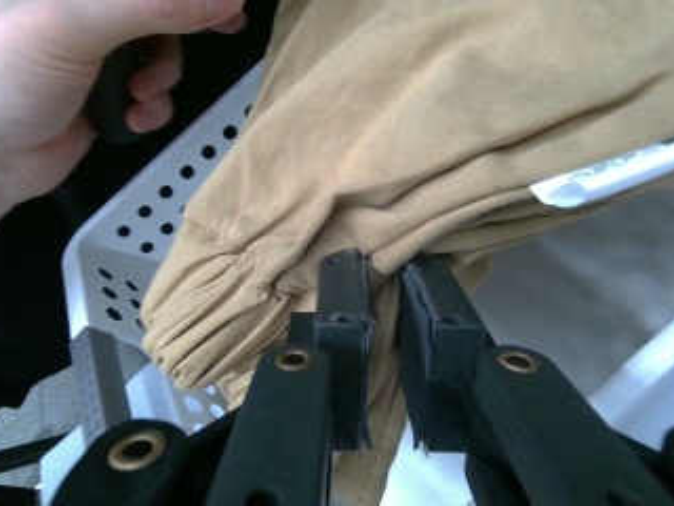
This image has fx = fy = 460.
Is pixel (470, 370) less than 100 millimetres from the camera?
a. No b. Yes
b. Yes
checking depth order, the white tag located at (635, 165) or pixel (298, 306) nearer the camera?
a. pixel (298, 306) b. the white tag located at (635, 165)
b. the white tag located at (635, 165)
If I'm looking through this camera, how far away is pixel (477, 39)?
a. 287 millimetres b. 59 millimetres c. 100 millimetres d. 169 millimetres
c. 100 millimetres
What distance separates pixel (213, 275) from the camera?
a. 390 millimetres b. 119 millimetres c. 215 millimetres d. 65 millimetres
b. 119 millimetres
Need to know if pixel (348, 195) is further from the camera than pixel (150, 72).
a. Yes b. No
b. No
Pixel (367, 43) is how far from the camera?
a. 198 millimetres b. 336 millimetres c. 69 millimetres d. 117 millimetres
d. 117 millimetres
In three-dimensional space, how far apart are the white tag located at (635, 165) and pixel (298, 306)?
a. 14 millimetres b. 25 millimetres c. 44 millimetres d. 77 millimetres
d. 77 millimetres
